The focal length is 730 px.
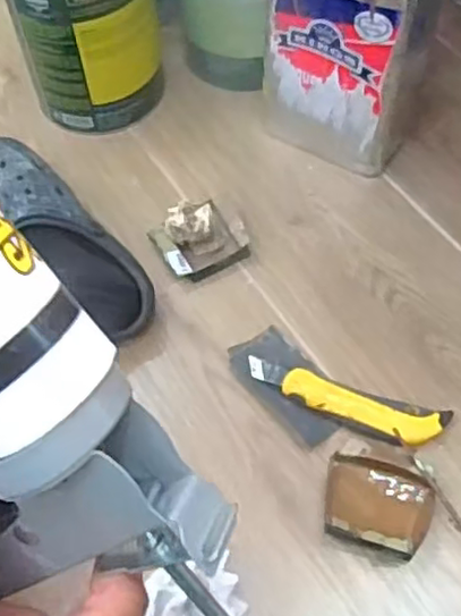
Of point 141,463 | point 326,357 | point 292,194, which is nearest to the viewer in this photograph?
point 141,463

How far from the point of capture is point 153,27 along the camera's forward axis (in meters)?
0.821

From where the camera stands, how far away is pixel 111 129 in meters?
0.869

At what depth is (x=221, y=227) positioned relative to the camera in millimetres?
774

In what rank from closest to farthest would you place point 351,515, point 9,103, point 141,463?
1. point 141,463
2. point 351,515
3. point 9,103

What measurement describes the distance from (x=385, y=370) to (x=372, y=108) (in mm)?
266

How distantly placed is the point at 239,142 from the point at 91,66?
0.186 metres

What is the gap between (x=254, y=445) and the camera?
26.65 inches

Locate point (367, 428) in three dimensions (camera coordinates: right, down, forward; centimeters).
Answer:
(12.2, 10.7, 66.4)

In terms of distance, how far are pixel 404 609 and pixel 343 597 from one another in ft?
0.162

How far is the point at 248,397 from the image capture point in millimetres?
696

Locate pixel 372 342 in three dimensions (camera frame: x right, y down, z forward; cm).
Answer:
(13.8, 3.3, 72.4)

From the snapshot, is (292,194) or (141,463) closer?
(141,463)

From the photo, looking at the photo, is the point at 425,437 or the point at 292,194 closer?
the point at 425,437

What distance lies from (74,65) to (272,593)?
563 mm

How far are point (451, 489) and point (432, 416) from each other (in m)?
0.063

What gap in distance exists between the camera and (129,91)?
845 mm

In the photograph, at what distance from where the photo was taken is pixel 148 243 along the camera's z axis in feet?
2.537

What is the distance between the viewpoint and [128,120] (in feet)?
2.889

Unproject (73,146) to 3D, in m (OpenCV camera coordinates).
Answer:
(-0.186, -0.190, 0.850)

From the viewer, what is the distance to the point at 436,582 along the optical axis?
24.41 inches

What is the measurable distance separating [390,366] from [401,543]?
0.170 metres

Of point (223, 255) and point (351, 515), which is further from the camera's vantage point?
point (223, 255)
